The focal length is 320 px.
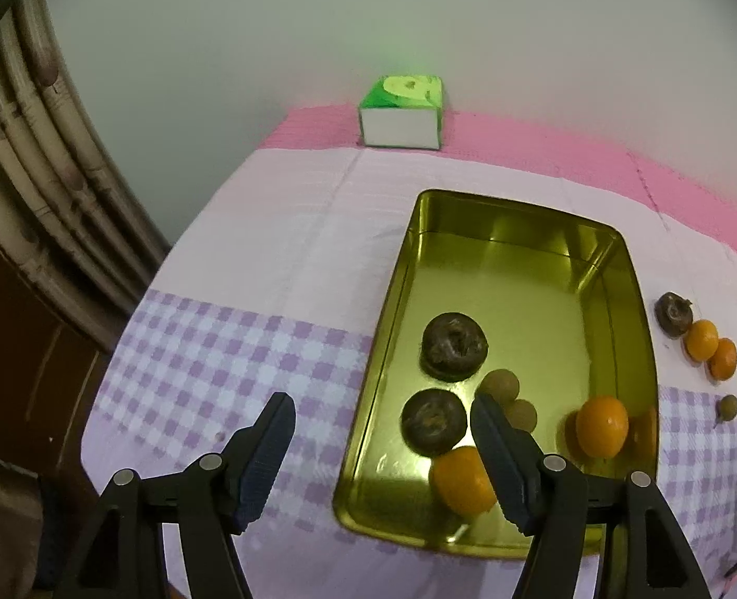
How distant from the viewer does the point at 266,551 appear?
145 mm

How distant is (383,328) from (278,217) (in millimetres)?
188

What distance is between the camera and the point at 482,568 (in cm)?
12.7

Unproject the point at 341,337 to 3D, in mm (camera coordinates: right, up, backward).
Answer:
(-19, -27, -221)

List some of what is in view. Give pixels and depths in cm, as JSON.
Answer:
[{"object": "gold tin", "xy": [636, 294], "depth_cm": 16.6}, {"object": "green tissue pack", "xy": [403, 111], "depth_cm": 31.7}]

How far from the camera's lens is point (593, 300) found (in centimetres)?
21.6

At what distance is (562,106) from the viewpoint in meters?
0.340

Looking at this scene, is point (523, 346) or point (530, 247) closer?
point (523, 346)

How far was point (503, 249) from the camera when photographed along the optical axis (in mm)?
253

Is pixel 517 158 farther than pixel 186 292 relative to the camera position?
Yes

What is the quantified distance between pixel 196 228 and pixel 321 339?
215 millimetres

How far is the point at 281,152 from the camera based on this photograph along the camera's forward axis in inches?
15.28

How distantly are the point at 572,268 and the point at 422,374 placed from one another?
0.163 m

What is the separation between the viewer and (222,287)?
0.860 feet

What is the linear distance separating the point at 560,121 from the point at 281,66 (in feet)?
1.452

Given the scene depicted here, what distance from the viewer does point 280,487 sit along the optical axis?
169mm

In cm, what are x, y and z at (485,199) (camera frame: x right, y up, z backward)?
(8.8, 7.8, -22.5)
